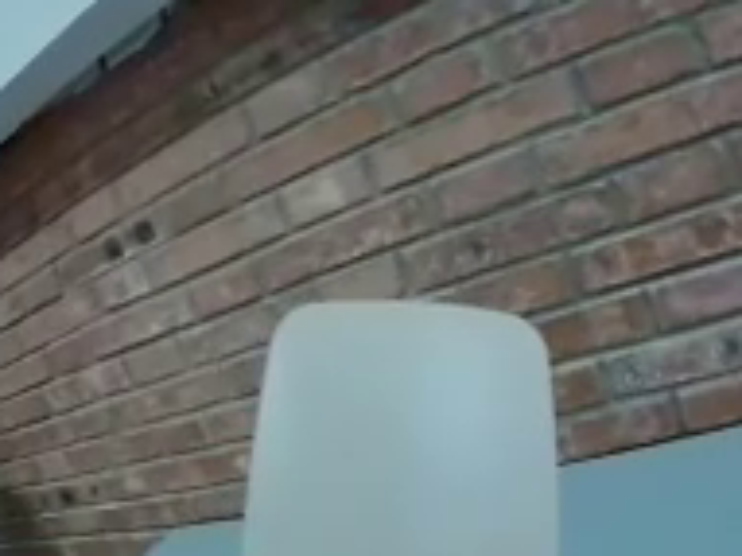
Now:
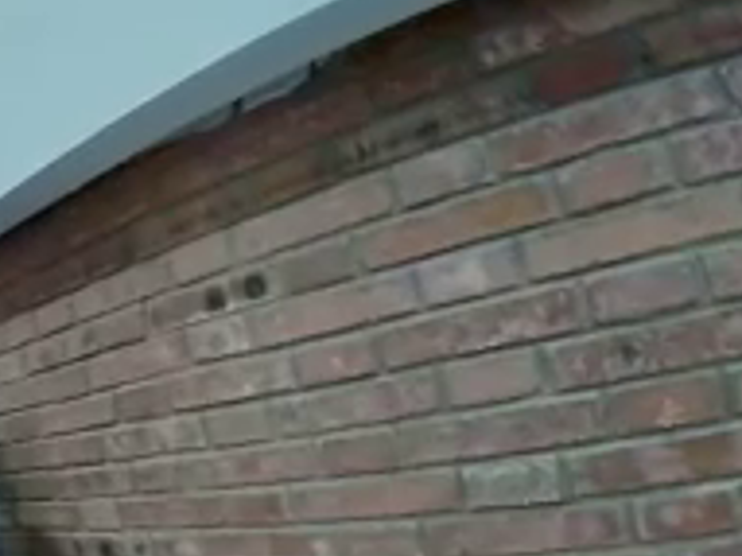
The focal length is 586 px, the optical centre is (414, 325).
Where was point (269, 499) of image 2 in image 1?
[192, 426]
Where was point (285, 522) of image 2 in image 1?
[209, 445]
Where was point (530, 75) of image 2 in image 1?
out of view
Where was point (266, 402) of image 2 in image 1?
[173, 337]
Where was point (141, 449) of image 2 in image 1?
[77, 399]
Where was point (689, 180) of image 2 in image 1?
[515, 75]
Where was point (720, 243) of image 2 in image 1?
[552, 131]
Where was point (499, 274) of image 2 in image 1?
[352, 188]
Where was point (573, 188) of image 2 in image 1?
[408, 97]
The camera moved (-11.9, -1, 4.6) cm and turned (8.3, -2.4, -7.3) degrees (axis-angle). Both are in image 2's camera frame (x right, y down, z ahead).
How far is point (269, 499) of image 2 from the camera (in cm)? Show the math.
In image 1: (192, 426)
Lens distortion: too large to triangulate
Depth by eye ≈ 77.0 cm
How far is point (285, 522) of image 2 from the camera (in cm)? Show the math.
In image 1: (209, 445)
Lens distortion: too large to triangulate
Depth by eye ≈ 76.4 cm
